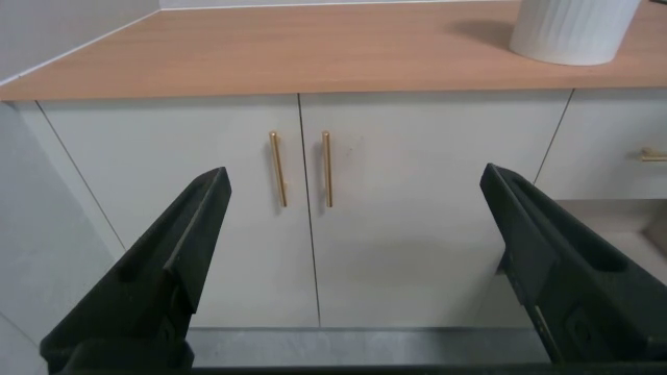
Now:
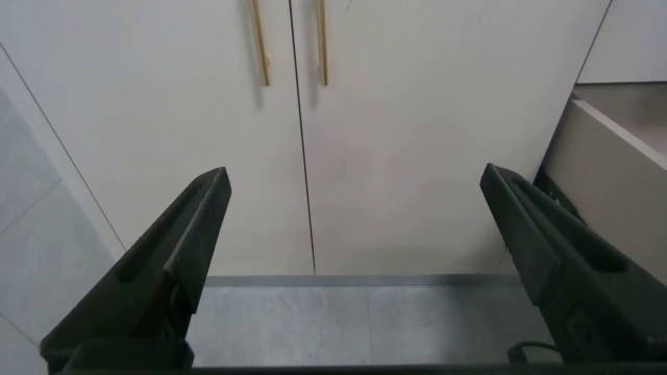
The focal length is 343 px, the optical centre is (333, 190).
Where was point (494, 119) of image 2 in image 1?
[466, 222]
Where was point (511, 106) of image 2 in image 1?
[479, 214]
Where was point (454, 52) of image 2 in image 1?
[432, 180]
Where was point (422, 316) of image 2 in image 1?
[411, 359]
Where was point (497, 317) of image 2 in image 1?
[475, 361]
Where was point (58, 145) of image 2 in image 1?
[114, 238]
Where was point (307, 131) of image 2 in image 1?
[315, 229]
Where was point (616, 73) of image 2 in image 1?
[561, 192]
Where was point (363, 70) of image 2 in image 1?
[360, 191]
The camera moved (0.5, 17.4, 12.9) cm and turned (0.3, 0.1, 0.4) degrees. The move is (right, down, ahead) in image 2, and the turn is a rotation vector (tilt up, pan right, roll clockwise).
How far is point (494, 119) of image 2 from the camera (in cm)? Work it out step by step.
In image 1: (466, 222)
Lens distortion: small
With the camera's turn undone = (466, 222) rotated by (-0.3, -0.1, -0.4) degrees = (466, 223)
Disparity in y = 223 − 119 = 104 px
Pixels from centre = 223 − 190 = 33 px
Depth = (focal length × move down − pixels from centre × move ahead) / disparity = (343 × 17.4 − 33 × 12.9) / 104 = (5968.2 − 425.7) / 104 = 5542.5 / 104 = 53.3 cm
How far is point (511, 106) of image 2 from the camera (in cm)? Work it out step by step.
In image 1: (479, 214)
Lens distortion: small
With the camera's turn undone = (479, 214) rotated by (-0.3, -0.1, -0.4) degrees = (479, 215)
Disparity in y = 215 − 106 = 109 px
Pixels from centre = 215 − 190 = 25 px
Depth = (focal length × move down − pixels from centre × move ahead) / disparity = (343 × 17.4 − 25 × 12.9) / 109 = (5968.2 − 322.5) / 109 = 5645.7 / 109 = 51.8 cm
